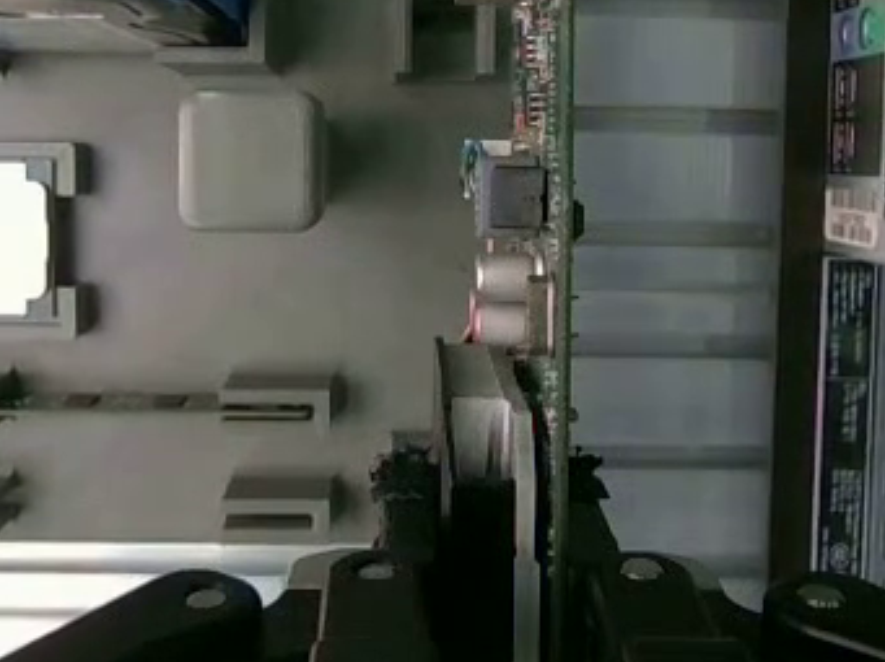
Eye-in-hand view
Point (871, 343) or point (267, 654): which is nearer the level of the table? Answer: Point (871, 343) is lower.
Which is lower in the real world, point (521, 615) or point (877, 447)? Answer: Point (877, 447) is lower.
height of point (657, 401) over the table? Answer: It's 0.000m up.
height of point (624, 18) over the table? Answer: Its height is 0.000m.
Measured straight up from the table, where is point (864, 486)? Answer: Its height is 0.016m.
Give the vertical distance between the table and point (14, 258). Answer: It's 0.023m up.
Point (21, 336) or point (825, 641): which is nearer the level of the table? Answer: Point (21, 336) is lower.
